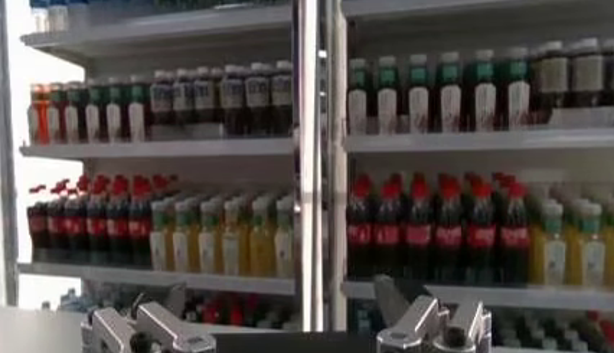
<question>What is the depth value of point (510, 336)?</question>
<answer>120.5 cm.</answer>
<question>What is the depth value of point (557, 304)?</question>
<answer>108.1 cm.</answer>
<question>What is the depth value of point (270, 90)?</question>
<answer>126.8 cm.</answer>
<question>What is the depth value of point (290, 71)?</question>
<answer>125.8 cm.</answer>
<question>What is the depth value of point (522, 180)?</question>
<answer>142.4 cm.</answer>
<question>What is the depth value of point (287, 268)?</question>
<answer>121.7 cm.</answer>
